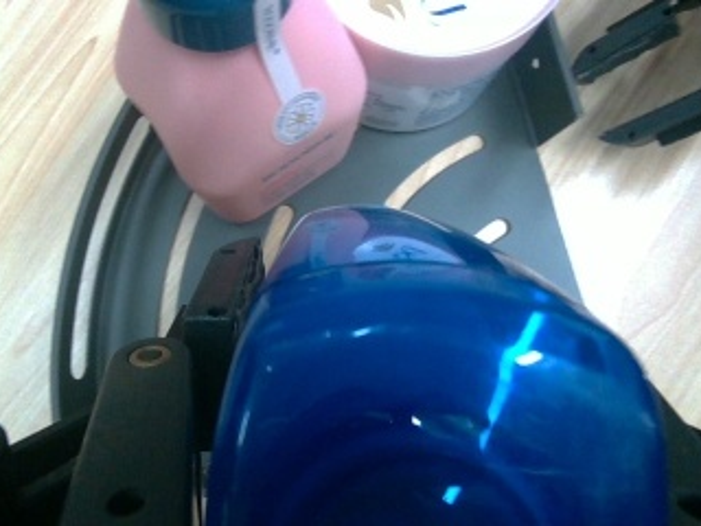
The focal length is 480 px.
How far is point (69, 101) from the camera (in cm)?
22.5
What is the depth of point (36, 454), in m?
0.07
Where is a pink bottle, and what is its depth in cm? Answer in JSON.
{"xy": [250, 101], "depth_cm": 12.2}
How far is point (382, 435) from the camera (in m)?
0.06
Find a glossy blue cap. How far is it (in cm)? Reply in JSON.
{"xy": [204, 25], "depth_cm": 10.0}
